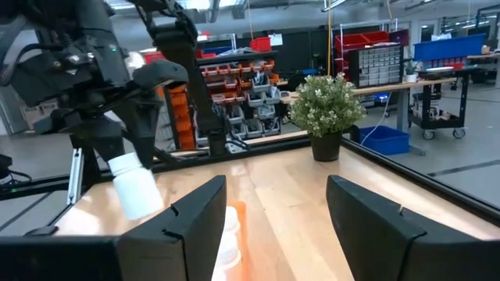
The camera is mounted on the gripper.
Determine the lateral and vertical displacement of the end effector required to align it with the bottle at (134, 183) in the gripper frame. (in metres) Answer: left by 0.132m, then down by 0.076m
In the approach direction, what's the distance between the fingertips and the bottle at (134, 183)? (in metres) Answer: 0.134m
